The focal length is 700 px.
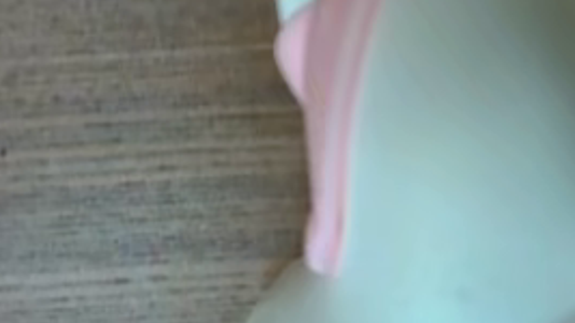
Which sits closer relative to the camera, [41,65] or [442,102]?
[442,102]

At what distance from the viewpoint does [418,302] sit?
0.246 ft

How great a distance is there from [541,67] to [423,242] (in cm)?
2.2

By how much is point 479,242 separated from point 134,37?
0.057 metres

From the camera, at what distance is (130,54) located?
10.3 centimetres

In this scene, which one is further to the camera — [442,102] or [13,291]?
[13,291]

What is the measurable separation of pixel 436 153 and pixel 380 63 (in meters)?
0.011

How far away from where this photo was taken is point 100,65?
10.5 cm

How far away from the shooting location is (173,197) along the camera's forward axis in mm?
112

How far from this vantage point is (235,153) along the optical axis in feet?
0.353

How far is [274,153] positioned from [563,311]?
0.163 feet

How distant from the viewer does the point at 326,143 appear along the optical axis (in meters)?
0.078

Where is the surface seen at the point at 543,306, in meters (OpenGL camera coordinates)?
(0.028, -0.016, -0.073)

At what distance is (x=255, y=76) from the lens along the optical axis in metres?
0.102

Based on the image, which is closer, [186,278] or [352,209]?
[352,209]

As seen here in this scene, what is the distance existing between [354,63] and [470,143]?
15mm

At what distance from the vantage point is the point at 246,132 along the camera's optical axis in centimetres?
10.6

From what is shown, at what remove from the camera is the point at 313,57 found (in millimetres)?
82

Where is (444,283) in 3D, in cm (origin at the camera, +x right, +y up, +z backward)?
(1.7, -1.3, -7.4)

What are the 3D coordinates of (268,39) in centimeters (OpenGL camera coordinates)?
(-0.2, 1.7, -10.0)
